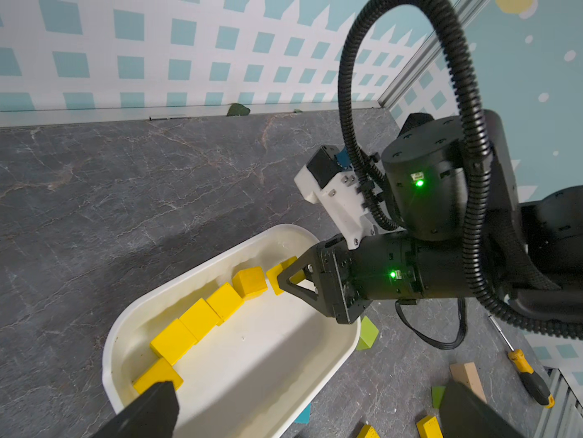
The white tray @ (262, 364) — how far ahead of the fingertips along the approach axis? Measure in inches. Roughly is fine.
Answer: About 7 inches, forward only.
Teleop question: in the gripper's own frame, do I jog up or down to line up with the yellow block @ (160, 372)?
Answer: In the gripper's frame, pointing straight at the yellow block @ (160, 372) requires the gripper to move down.
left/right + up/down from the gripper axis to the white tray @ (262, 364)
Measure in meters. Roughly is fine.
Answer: The in-plane displacement from the gripper axis to the white tray @ (262, 364) amounts to 0.05 meters to the left and 0.18 meters down.
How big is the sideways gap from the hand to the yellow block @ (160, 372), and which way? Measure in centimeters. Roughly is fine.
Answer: For the yellow block @ (160, 372): 13 centimeters to the left.
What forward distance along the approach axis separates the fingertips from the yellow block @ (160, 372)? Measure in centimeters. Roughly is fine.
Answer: Something like 11 centimeters.
